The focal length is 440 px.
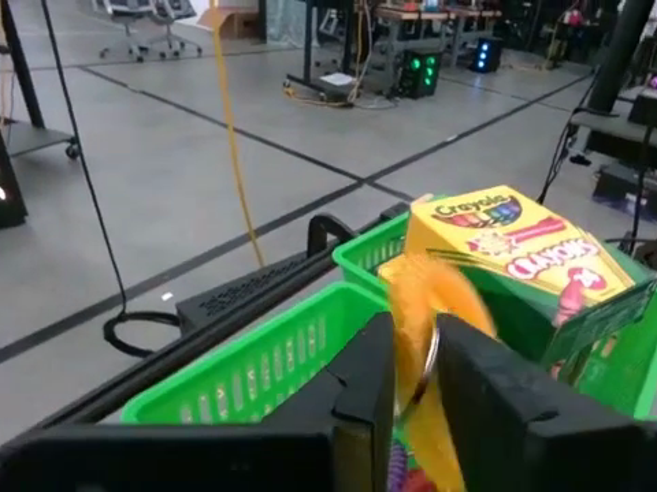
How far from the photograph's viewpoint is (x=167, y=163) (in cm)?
287.6

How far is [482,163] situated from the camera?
3386 mm

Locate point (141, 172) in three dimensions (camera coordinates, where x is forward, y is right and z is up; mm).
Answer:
(2731, -1088, 430)

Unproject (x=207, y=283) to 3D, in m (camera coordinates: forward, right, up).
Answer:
(1.887, -0.492, -0.156)

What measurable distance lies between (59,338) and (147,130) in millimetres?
2122

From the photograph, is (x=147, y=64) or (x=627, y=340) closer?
(x=627, y=340)

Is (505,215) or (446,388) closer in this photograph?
(446,388)

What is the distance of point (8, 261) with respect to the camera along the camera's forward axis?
6.283ft

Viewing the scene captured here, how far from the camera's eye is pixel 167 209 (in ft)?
7.812

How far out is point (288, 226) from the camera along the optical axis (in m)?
2.386

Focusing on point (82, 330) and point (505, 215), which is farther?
point (82, 330)

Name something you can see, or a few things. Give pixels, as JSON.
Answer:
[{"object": "orange ring", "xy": [429, 358]}]

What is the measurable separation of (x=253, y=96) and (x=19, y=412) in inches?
139.69

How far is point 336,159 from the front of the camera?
3.200m

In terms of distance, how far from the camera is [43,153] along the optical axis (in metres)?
2.815

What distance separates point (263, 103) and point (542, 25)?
3.943 m

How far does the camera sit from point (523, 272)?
0.181 m

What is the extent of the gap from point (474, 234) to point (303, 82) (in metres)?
4.716
